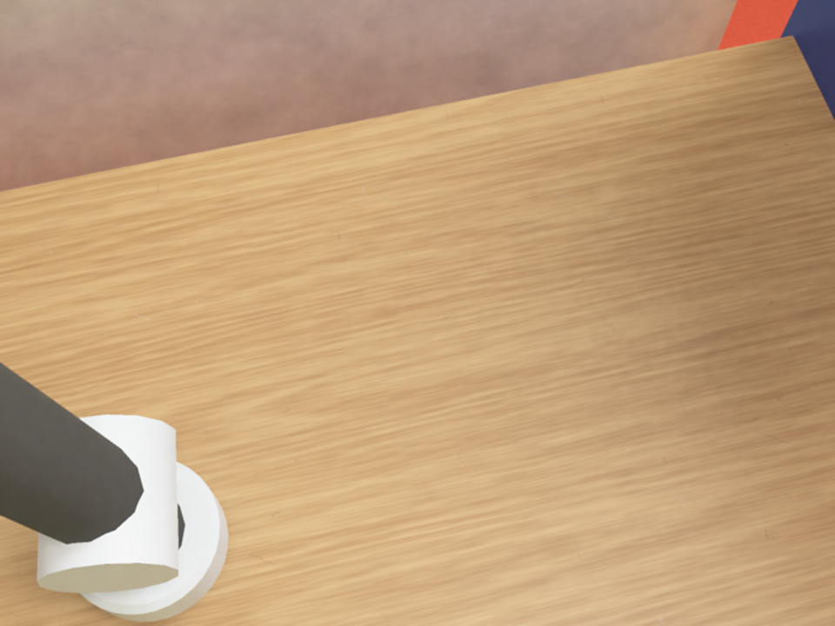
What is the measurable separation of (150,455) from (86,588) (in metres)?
0.074

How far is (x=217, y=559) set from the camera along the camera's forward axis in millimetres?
560

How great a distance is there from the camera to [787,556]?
57.9cm

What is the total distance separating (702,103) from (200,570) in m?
0.451

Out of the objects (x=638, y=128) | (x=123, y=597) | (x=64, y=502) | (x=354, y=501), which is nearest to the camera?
(x=64, y=502)

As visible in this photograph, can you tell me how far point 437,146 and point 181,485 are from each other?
0.935ft

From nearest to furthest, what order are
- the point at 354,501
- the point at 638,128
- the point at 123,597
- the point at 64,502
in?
the point at 64,502 < the point at 123,597 < the point at 354,501 < the point at 638,128

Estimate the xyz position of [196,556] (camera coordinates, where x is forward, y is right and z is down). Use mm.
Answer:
(546, -118, 129)

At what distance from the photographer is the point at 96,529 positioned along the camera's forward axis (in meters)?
0.454

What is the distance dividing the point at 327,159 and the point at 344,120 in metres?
0.191

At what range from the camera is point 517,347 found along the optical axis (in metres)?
0.633

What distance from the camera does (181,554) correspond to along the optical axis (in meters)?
0.546

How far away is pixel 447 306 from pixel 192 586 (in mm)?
227

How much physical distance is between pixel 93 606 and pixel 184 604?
0.056m

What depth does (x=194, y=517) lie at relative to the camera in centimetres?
55.4

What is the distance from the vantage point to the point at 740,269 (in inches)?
25.77

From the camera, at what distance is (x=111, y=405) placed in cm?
61.9

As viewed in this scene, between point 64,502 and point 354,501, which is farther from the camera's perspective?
point 354,501

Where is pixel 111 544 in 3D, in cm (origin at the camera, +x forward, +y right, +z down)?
(46.3, -13.8, 10.4)

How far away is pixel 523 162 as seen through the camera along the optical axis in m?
0.689

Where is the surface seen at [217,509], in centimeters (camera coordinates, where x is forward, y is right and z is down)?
(56.0, -10.9, 10.7)

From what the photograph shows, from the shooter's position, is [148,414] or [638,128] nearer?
[148,414]
